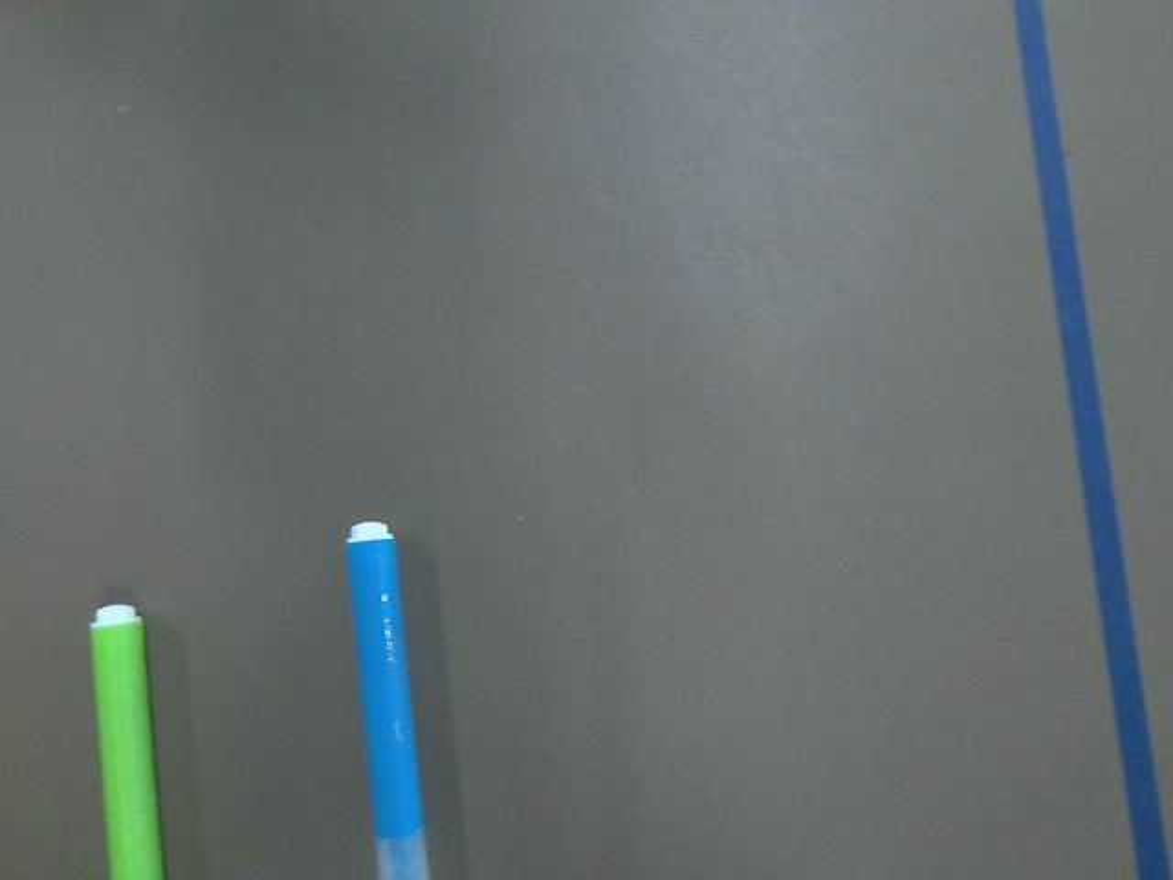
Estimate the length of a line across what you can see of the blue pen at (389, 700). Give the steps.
True span ≈ 1.4 cm
Edge pixels: (364, 703), (409, 699)
Apparent span = sqrt((409 - 364)^2 + (703 - 699)^2) = 45 px
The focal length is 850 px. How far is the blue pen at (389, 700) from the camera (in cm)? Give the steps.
Depth = focal length * true span / apparent span = 850 * 1.4 / 45 = 26.4 cm
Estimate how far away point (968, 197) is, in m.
0.298
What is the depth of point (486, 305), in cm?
29.9
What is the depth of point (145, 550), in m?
0.291
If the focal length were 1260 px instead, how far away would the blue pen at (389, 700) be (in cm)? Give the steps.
Depth = focal length * true span / apparent span = 1260 * 1.4 / 45 = 39.2 cm
